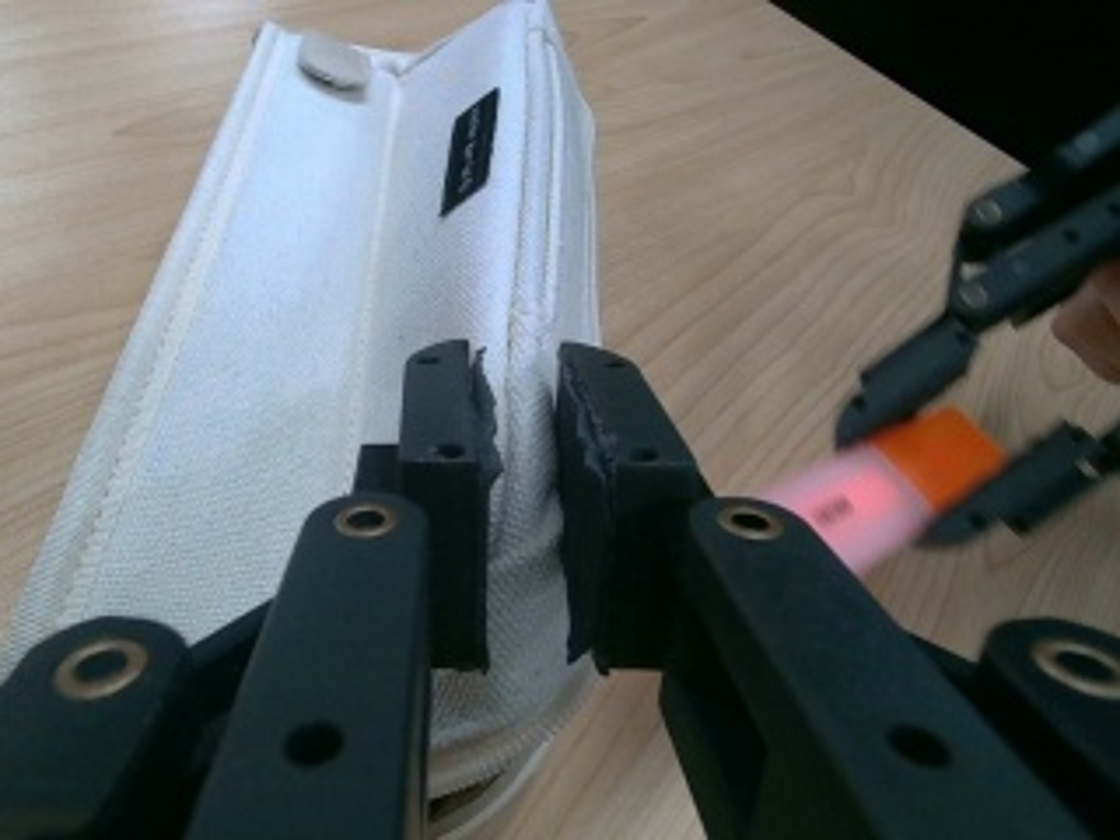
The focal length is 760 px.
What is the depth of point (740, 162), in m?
0.357
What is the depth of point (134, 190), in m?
0.228
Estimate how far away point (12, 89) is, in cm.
24.1
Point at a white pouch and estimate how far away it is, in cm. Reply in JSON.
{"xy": [369, 246], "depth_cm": 20.8}
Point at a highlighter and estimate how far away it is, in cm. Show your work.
Pixel: (869, 498)
Opposite edges: (862, 441), (912, 541)
Size in the image = √((912 − 862)² + (541 − 441)²) = 112 px
Actual size ≈ 2.5 cm
Depth = focal length × actual size ÷ size in the image = 760 × 2.5 ÷ 112 = 17.0 cm
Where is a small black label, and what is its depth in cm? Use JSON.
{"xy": [474, 138], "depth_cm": 18.5}
